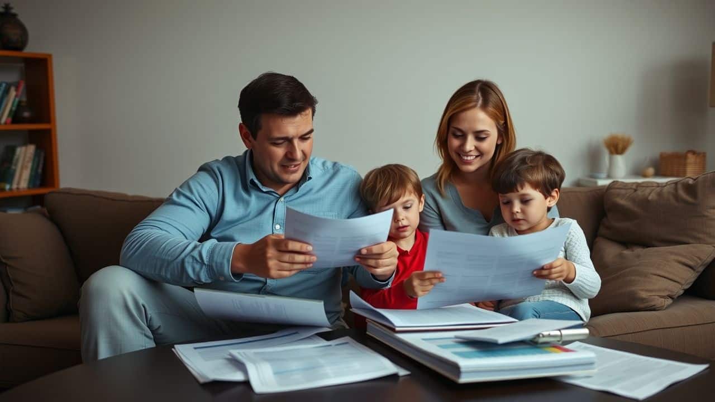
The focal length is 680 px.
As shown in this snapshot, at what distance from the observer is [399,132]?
4.30 meters

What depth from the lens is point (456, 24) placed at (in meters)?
4.30

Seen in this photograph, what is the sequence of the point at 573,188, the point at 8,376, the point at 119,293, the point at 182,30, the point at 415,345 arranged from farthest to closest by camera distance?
the point at 182,30 > the point at 573,188 > the point at 8,376 > the point at 119,293 > the point at 415,345

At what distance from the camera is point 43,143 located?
164 inches

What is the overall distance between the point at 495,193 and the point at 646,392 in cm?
119

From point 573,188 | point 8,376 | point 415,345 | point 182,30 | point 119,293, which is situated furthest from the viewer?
point 182,30

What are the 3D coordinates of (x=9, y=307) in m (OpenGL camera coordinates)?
(-1.21, -0.37, -2.35)

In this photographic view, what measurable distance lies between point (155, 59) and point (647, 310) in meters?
3.21

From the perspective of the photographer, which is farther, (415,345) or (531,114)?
(531,114)

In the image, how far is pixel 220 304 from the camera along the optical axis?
1411 millimetres

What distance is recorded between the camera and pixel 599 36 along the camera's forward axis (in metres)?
4.47

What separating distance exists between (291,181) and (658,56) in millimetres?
3550

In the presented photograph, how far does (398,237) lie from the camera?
78.0 inches

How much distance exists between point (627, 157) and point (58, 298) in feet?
12.0

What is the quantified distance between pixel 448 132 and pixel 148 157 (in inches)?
102

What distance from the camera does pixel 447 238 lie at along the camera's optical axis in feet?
4.48

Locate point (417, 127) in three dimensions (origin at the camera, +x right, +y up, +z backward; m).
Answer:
(0.38, 0.47, -4.32)

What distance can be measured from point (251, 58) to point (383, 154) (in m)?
1.02

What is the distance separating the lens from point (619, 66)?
177 inches

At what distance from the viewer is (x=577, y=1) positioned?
442 centimetres

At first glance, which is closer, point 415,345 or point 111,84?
point 415,345

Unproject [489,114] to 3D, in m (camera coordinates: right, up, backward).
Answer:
(0.42, 0.27, -2.14)

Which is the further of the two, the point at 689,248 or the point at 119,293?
the point at 689,248
